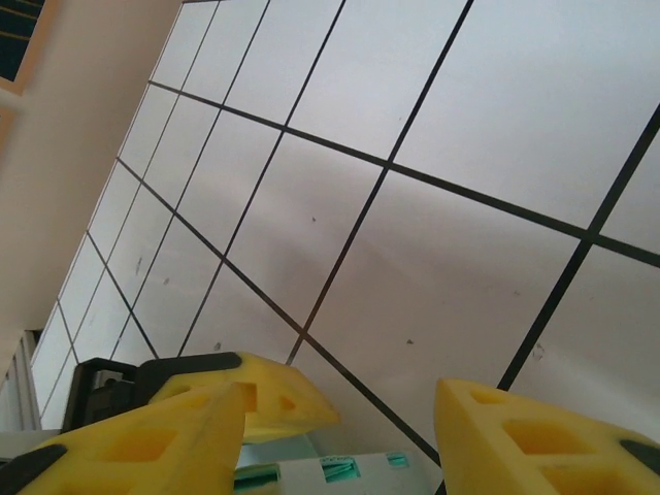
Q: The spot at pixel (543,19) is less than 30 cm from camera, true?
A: Yes
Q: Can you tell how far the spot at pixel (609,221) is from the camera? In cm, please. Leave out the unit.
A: 13.9
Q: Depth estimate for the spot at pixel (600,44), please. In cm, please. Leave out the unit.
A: 15.4
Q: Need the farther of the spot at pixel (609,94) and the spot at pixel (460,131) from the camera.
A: spot at pixel (460,131)
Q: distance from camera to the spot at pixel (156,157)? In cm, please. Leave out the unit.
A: 41.6
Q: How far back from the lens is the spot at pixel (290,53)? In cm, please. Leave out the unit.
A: 29.6
